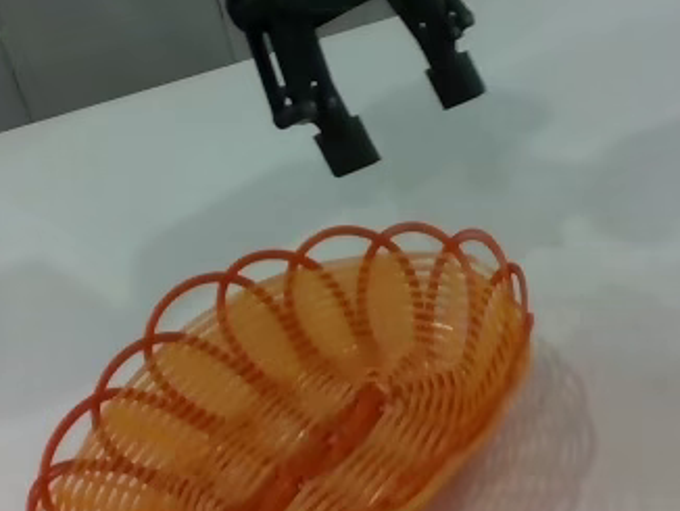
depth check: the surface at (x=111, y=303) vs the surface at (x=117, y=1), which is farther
the surface at (x=117, y=1)
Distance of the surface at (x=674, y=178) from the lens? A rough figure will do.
58 centimeters
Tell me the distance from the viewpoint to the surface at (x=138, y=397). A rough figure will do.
42 centimeters
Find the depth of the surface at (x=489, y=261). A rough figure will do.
55 centimeters
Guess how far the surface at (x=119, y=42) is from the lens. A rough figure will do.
179 centimeters
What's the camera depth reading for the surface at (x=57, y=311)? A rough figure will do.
58 centimeters
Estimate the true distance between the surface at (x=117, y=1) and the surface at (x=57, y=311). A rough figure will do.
125 centimeters
